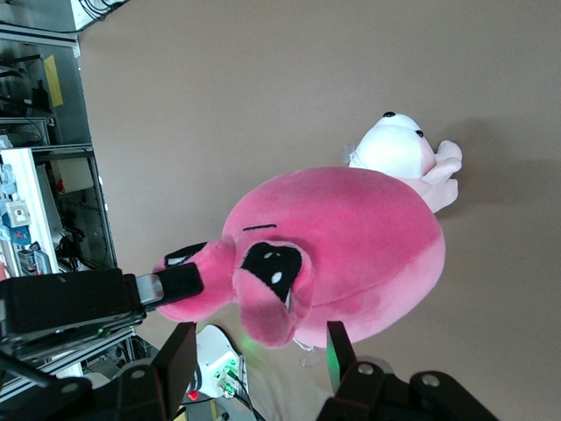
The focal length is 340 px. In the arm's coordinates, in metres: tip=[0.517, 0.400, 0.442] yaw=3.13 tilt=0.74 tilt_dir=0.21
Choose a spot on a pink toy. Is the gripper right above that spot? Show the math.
Pink toy: pixel (339, 243)
Spot straight below the gripper: (334, 286)
Offset right in the image ≈ -0.006 m
Offset up in the image ≈ 0.023 m
Image right, in the arm's axes = (cos(yaw), sin(yaw)) = (cos(3.13), sin(3.13)) = (-1.000, 0.012)
Image up, in the arm's axes = (-sin(yaw), cos(yaw)) = (-0.012, -1.000)
Move = offset right · image right + offset up · image up = -0.006 · (-1.000, 0.012) + 0.023 · (-0.012, -1.000) = (0.006, -0.023) m
New position = tip + move = (0.517, 0.400) + (0.006, -0.023) = (0.523, 0.377) m
Length of the move = √(0.006² + (-0.023)²) = 0.024 m
Lined up (within 0.02 m)? 0.024 ≥ 0.02, so no
